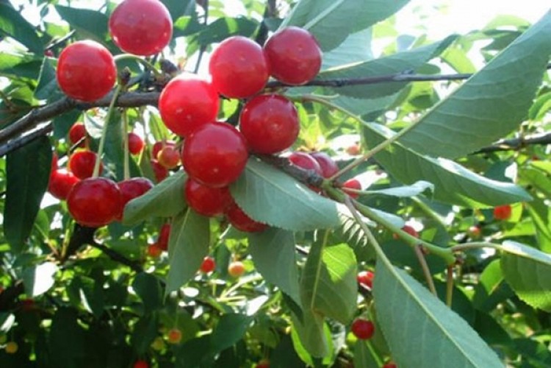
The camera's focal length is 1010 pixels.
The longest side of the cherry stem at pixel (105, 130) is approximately 2.9 cm.
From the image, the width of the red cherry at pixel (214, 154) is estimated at 1.9 cm.
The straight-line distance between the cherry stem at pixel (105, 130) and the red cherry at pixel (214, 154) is 5.6 cm.
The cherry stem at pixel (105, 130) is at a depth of 31.9 cm.
